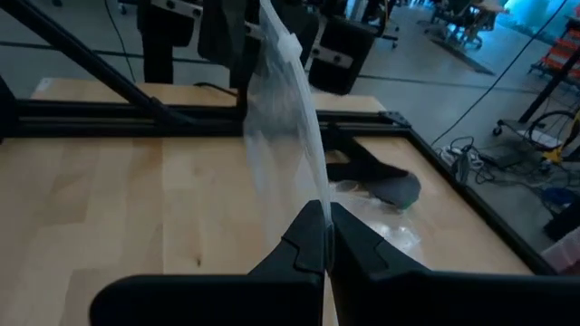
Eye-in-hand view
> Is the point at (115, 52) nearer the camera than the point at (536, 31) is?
Yep
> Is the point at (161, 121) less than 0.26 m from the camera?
Nope
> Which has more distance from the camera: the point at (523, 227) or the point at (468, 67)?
Ranking the point at (468, 67) and the point at (523, 227) by depth, the farther comes out as the point at (468, 67).
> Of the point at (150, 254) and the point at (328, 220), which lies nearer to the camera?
Comparing how far the point at (150, 254) and the point at (328, 220) are from the camera, the nearer is the point at (328, 220).
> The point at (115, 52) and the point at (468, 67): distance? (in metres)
The distance of the point at (115, 52) from the point at (468, 67) is about 4.48 m.
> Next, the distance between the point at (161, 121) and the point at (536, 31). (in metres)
Measured point to point, the point at (161, 121) and the point at (536, 31) are 5.91 m apart.
